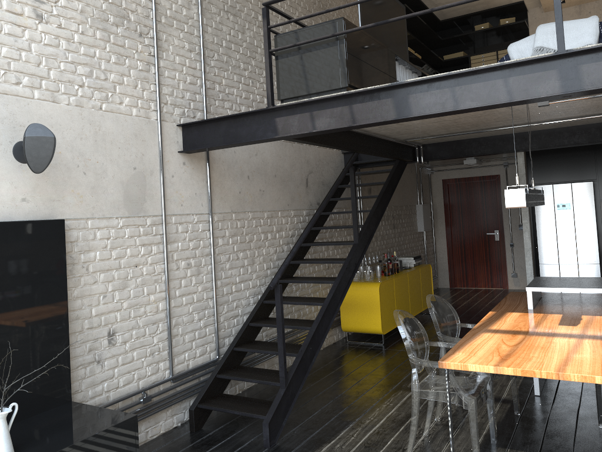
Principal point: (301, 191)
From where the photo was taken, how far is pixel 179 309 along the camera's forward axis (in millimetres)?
4354

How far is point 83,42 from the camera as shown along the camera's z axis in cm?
374

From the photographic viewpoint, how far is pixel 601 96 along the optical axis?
406cm

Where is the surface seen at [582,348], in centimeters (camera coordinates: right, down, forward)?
(175, 97, 323)

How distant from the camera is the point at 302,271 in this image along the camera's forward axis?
6.12 metres

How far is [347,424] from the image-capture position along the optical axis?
4.09 m

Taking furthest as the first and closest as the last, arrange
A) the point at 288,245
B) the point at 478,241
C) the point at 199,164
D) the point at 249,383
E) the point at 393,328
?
the point at 478,241
the point at 393,328
the point at 288,245
the point at 249,383
the point at 199,164

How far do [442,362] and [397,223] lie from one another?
19.4ft

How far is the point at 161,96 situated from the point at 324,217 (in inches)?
102

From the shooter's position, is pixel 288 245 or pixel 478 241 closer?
pixel 288 245

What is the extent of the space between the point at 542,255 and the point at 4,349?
6.41 meters

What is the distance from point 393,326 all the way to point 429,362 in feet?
11.4

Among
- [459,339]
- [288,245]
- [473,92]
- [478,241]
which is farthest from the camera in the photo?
[478,241]

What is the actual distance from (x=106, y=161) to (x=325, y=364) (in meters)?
3.32

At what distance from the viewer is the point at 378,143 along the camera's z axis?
570 cm

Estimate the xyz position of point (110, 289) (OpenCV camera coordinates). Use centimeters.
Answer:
(-139, 70, 378)

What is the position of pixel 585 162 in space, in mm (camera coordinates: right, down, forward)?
(3713, -391, 6796)

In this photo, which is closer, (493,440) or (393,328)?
(493,440)

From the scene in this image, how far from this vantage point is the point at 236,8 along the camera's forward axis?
17.6ft

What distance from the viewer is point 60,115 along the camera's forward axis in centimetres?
353

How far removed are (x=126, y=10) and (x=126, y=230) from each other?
1726 millimetres

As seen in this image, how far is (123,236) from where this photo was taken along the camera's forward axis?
3914mm

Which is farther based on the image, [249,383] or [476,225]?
[476,225]
